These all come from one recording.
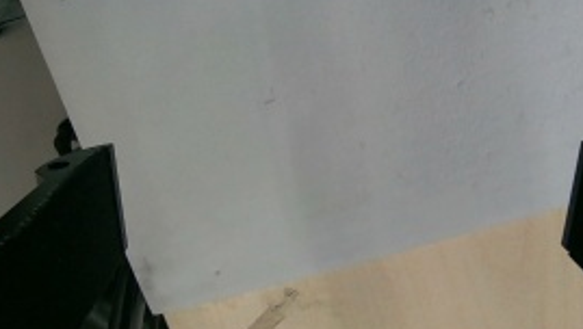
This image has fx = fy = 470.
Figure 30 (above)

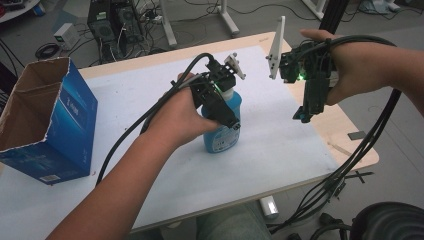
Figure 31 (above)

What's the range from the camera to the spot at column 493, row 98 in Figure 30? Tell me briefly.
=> Roughly 9.7 inches.
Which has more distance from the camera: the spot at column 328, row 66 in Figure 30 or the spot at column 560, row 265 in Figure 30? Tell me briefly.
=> Probably the spot at column 560, row 265 in Figure 30.
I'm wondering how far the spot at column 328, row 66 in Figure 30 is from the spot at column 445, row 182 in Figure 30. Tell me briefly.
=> Somewhere around 3.6 inches.
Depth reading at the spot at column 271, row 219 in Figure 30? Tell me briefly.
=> Around 10.3 inches.
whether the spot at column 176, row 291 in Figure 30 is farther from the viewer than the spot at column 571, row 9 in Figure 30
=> yep
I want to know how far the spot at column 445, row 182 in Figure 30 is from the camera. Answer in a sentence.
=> That's 10.2 inches.
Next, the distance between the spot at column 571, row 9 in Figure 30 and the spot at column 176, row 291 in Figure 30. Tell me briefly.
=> About 10.2 inches apart.
